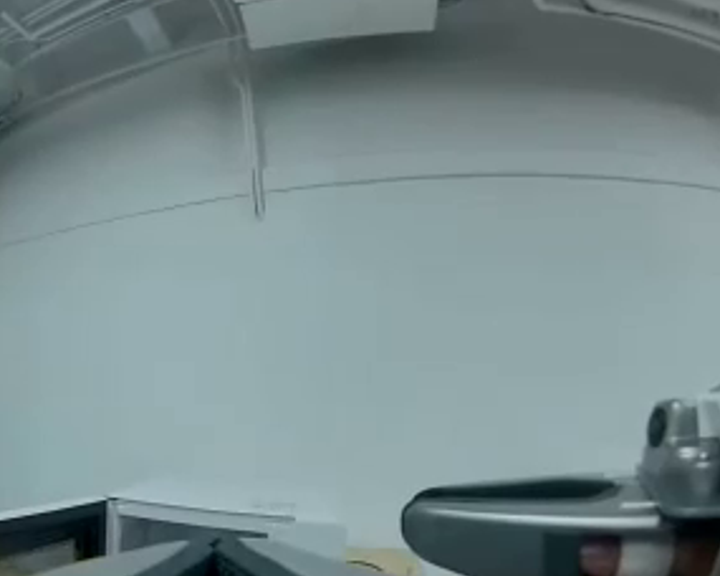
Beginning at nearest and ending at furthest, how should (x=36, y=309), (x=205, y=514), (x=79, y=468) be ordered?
1. (x=205, y=514)
2. (x=79, y=468)
3. (x=36, y=309)

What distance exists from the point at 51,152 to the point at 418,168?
80.53 inches

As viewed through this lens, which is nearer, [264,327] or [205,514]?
[205,514]

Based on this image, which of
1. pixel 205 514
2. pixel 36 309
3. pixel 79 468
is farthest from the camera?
pixel 36 309

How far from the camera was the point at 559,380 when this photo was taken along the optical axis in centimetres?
142.5

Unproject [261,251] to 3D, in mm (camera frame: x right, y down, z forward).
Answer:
(-395, -158, 1550)

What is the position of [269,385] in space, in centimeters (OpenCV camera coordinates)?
(-32.7, 36.3, 137.0)

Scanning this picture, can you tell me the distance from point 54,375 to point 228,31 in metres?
2.014

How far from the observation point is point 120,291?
147.3 centimetres

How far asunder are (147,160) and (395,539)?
2026 millimetres

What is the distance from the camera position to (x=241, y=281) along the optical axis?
4.931ft

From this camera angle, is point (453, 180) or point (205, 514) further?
point (453, 180)

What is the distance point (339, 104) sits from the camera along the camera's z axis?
1.828 metres

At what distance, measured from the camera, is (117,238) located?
1562mm

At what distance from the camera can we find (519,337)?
4.833 feet

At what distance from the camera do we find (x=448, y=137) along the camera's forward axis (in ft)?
5.803

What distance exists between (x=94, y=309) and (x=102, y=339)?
0.162 metres

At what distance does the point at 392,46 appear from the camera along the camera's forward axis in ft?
6.494

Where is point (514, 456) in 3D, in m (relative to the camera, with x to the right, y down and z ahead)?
(0.578, 0.566, 1.330)

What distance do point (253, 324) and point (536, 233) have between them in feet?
3.910

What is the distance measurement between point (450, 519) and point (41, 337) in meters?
1.979

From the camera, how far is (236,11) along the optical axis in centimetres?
178.8
